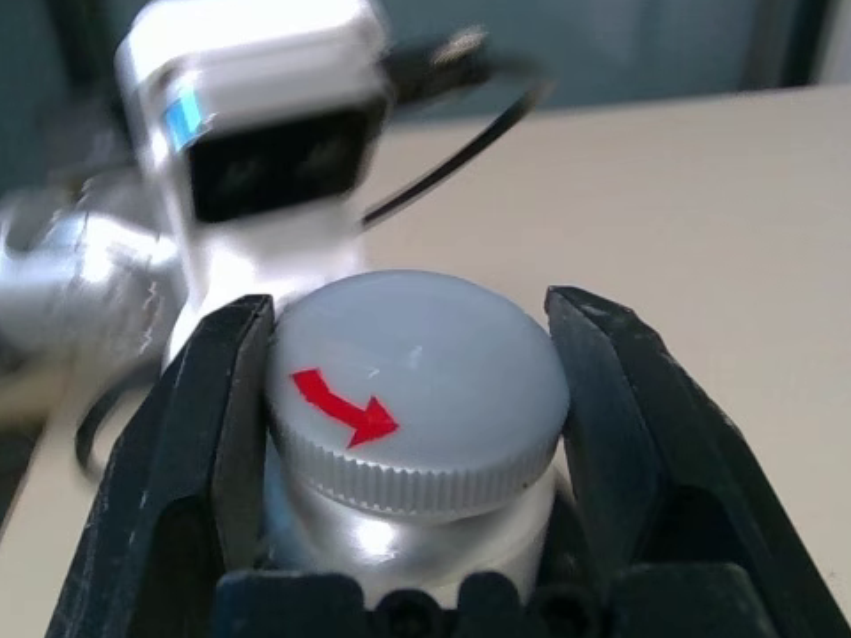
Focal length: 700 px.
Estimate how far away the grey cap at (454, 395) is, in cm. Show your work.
Physical size ≈ 4.7 cm
Edges: (268, 382), (567, 403)
Size in pixels = √((567 − 268)² + (403 − 382)²) = 300 px
Distance = focal length × physical size ÷ size in pixels = 700 × 4.7 ÷ 300 = 11.0 cm
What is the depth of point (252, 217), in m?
0.19
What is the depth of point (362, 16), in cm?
16.0
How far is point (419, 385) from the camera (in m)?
0.11
